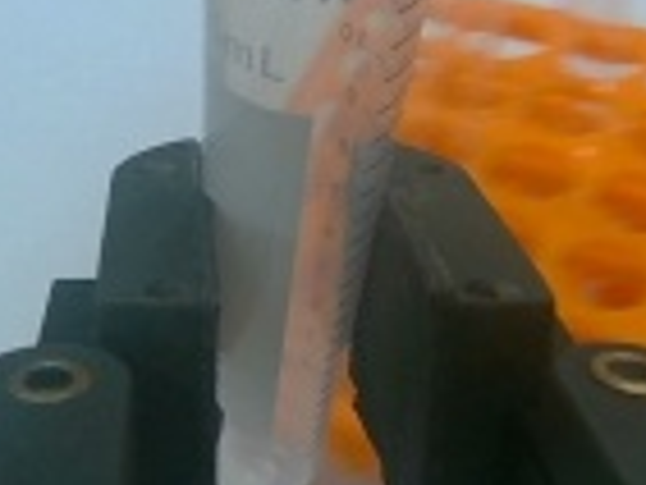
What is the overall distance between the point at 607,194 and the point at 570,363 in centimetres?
14.6

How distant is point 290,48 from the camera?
0.226ft

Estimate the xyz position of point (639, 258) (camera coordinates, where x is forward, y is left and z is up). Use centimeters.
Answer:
(19.9, -6.0, -0.3)

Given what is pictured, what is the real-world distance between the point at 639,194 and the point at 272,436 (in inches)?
5.37

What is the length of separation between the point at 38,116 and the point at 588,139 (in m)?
0.179

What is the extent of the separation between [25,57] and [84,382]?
0.298m

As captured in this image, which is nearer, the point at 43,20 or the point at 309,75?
the point at 309,75

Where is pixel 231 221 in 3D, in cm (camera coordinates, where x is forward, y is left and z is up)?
(8.0, 0.8, 0.2)

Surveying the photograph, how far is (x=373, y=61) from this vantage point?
0.231 feet

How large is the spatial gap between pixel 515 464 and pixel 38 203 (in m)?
0.233

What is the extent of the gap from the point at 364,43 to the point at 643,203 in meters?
0.157

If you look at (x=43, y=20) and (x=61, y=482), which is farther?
(x=43, y=20)

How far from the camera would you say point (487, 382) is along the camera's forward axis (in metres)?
0.078

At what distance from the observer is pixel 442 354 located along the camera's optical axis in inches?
3.01

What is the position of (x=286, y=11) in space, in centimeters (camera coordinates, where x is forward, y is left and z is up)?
(6.7, 0.3, 1.6)

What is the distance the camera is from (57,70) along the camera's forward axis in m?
0.337

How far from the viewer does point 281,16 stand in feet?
0.222

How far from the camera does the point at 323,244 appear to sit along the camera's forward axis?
0.083m

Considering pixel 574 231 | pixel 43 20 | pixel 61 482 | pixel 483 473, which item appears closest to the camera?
pixel 61 482

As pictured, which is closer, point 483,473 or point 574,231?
point 483,473

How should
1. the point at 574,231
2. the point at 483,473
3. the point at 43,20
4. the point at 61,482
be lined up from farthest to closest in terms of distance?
the point at 43,20, the point at 574,231, the point at 483,473, the point at 61,482

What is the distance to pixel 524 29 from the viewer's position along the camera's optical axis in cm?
25.7

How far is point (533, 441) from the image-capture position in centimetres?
7.8
